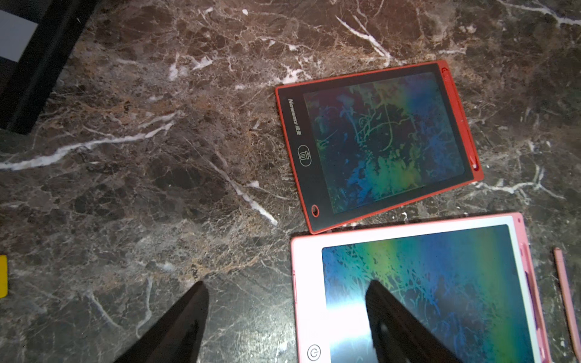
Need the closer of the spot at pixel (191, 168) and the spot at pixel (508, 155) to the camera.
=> Should be the spot at pixel (191, 168).
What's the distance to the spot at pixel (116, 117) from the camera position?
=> Approximately 18.1cm.
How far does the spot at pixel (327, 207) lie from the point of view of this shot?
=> 20.1cm from the camera.
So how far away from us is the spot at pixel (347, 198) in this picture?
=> Roughly 20.6cm.
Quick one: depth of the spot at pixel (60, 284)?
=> About 15.9cm.
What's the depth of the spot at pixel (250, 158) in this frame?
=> Depth: 19.8cm.
